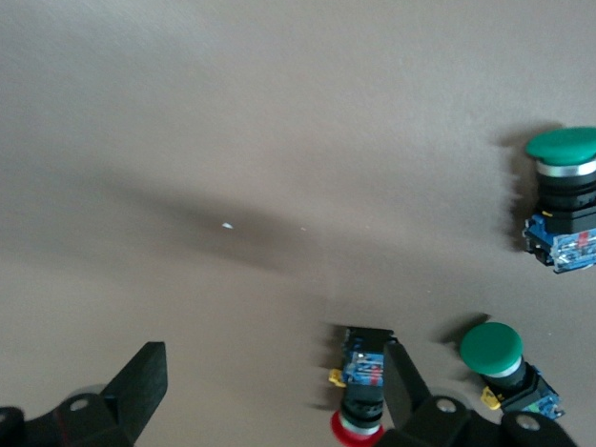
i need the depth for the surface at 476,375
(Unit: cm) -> 27.3 cm
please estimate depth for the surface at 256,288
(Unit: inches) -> 9.7 in
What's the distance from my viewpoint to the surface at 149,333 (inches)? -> 10.1 in
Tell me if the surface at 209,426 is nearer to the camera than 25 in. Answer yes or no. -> yes
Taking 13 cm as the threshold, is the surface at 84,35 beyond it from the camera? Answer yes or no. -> yes
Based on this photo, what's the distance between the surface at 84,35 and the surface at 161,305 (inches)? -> 6.5 in
